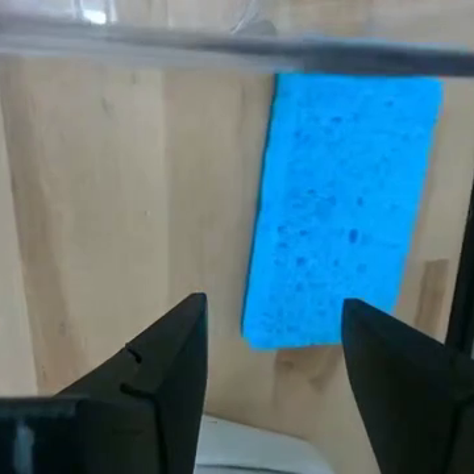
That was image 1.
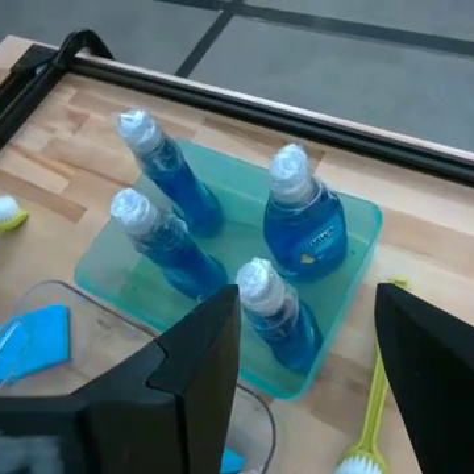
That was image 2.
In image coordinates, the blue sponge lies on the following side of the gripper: left.
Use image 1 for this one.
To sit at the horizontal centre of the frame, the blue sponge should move left.
